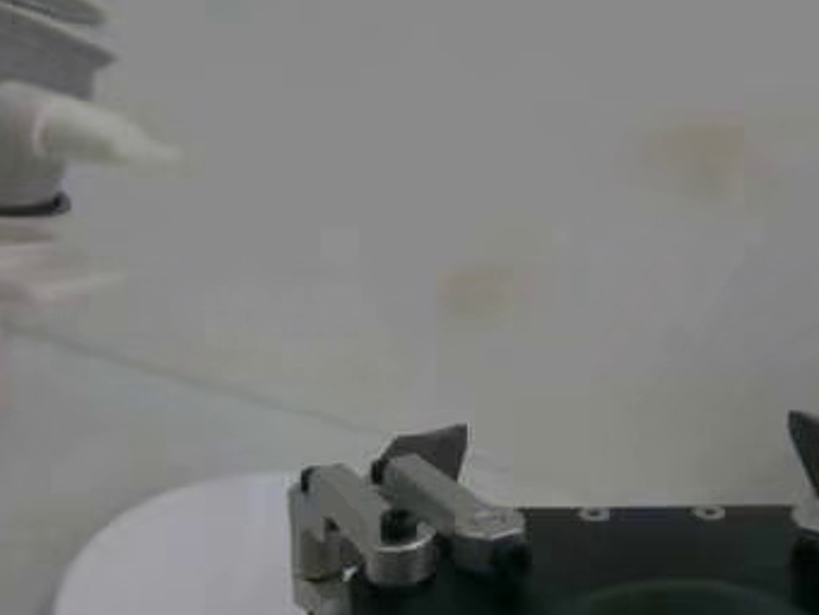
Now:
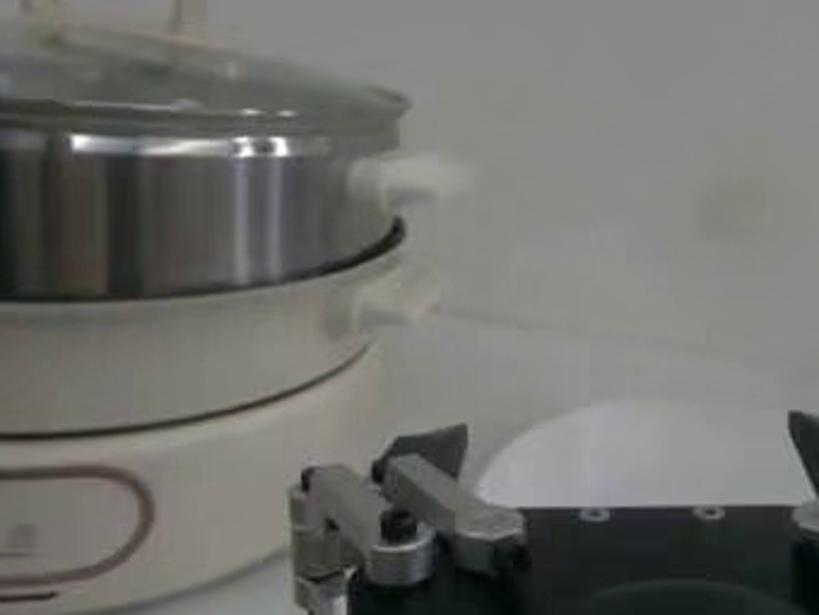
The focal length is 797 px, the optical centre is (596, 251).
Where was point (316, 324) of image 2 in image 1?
out of view
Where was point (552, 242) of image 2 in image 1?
[270, 296]
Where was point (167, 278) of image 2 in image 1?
out of view
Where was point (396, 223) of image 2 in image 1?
[55, 198]
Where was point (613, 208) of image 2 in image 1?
[347, 270]
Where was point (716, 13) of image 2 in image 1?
[493, 92]
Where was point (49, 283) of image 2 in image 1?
out of view
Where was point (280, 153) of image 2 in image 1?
out of view
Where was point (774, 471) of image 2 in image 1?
hidden
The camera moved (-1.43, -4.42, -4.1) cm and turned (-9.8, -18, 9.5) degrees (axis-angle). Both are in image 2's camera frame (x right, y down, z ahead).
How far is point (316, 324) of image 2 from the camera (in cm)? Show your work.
In image 1: out of view, so can't triangulate
Depth ≈ 36.5 cm
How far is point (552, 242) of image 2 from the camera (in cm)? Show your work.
In image 1: (270, 296)
Lens distortion: small
With the camera's turn undone = (270, 296) rotated by (9.8, 18, -9.5) degrees = (536, 190)
Parallax in y = 190 - 242 = -52 px
Pixels from centre = 190 - 251 = -61 px
Depth = (focal length * move down - pixels from centre * move ahead) / parallax = (797 * (-4.42) - (-61) * (-4.1)) / (-52) = (-3522.74 - 250.1) / (-52) = -3772.84 / (-52) = 72.6 cm
